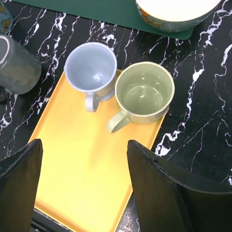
**Question:** left or right for the green mug at <145, 93>
**Answer:** Easy: right.

**Question:** Check whether the light blue mug at <90, 72> sits less than 60 centimetres away from the jaw tips. Return a boolean.
**Answer:** True

**Question:** What is the remaining forward travel for the fingers to reach the green mug at <145, 93>?
**Answer:** Approx. 20.8 centimetres.

